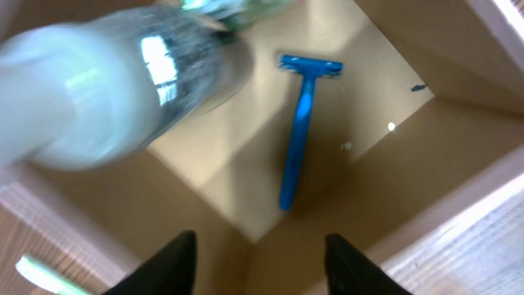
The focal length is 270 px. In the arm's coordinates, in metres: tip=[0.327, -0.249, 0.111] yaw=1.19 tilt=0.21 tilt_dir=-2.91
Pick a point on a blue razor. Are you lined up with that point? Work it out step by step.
Blue razor: pixel (298, 130)
Going straight down, the gripper lands at: (280, 151)
Gap right in the picture ≈ 0.013 m
Gap up in the picture ≈ 0.018 m
Picture right, in the arm's axes = (cos(yaw), sin(yaw)) = (cos(1.19), sin(1.19)) = (0.372, 0.928)
Picture up, in the arm's axes = (-sin(yaw), cos(yaw)) = (-0.928, 0.372)
Move = gap right × picture right + gap up × picture up = 0.013 × (0.372, 0.928) + 0.018 × (-0.928, 0.372) = (-0.012, 0.019) m
New position = tip + move = (0.327, -0.249) + (-0.012, 0.019) = (0.315, -0.230) m
Length of the move = √((-0.012)² + 0.019²) = 0.022 m
Lined up (within 0.02 m)? 0.022 ≥ 0.02, so no
